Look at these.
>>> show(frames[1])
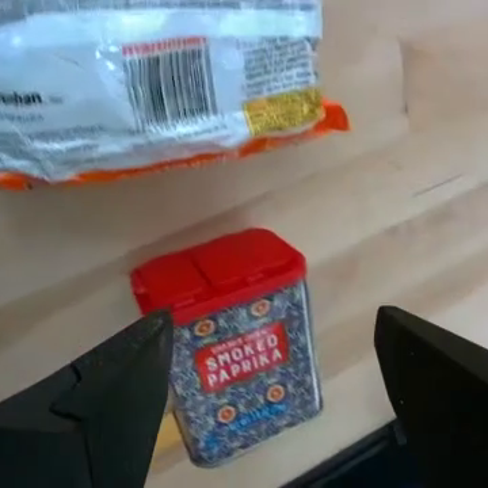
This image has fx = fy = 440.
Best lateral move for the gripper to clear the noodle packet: right.
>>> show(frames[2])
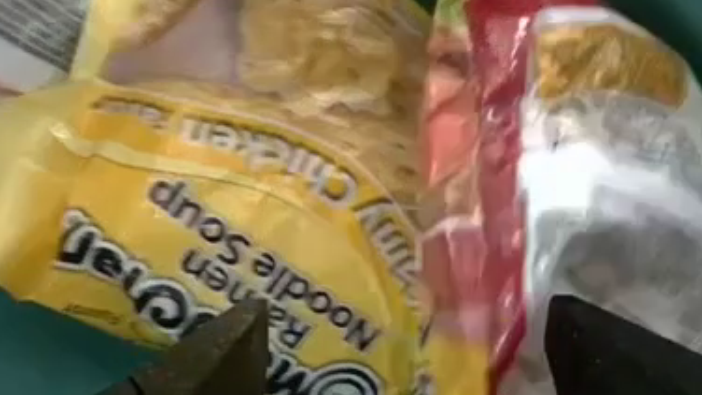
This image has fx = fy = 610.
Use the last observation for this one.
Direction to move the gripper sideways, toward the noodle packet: left.
